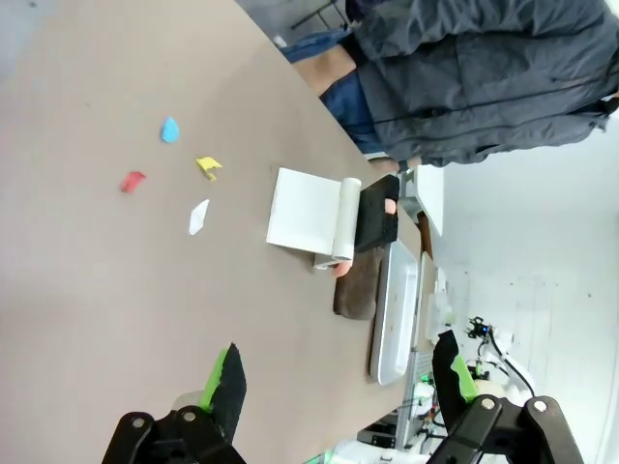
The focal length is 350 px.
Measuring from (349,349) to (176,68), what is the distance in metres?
0.566

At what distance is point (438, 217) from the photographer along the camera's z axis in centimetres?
158.7

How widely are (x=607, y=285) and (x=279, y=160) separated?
144.24 inches

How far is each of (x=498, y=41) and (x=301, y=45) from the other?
39.2 cm

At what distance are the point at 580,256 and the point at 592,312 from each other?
576 mm

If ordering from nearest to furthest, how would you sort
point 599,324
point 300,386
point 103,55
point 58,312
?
point 58,312, point 103,55, point 300,386, point 599,324

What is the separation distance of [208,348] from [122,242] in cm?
14.7

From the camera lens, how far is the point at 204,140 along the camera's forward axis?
0.342 metres

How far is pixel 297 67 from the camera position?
0.620 meters

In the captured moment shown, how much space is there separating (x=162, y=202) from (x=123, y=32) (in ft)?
0.537

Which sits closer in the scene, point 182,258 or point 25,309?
point 25,309

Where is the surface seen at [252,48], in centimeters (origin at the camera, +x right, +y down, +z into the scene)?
(-7.3, -24.1, 40.1)

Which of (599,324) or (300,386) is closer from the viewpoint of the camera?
(300,386)

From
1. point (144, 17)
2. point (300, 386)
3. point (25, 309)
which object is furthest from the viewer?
point (300, 386)

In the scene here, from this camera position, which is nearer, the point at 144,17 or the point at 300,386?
the point at 144,17

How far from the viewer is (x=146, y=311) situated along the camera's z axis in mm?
281

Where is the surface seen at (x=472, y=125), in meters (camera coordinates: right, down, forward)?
(0.345, -0.239, 0.666)

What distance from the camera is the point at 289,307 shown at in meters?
0.480

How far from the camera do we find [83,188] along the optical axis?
22.9 cm

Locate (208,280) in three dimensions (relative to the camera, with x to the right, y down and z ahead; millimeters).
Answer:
(-104, 44, 349)

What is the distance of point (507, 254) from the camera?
3.230 metres

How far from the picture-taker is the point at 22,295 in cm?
18.4

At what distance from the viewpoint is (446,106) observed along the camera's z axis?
25.72 inches
